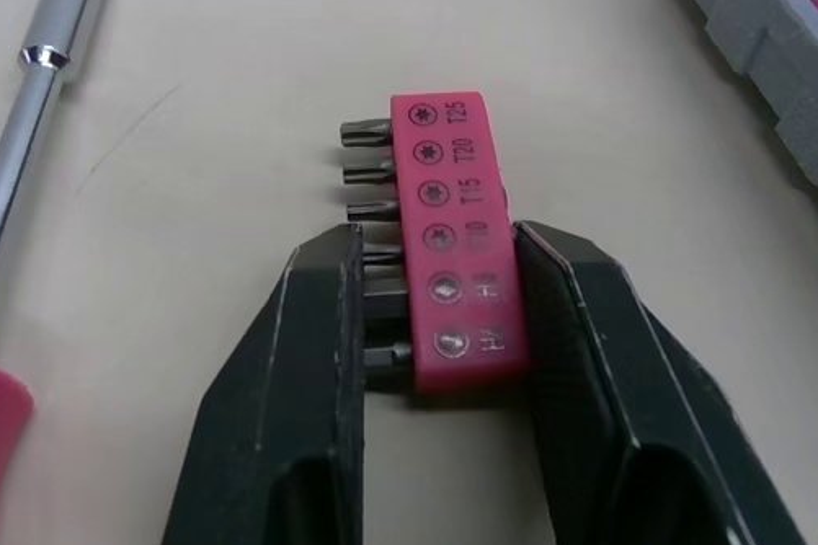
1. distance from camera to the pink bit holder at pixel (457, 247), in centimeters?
9.1 centimeters
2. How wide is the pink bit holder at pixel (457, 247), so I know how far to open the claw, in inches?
0.6 inches
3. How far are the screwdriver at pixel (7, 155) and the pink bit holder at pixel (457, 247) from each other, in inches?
2.8 inches
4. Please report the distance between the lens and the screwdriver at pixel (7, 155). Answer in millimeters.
96 millimeters
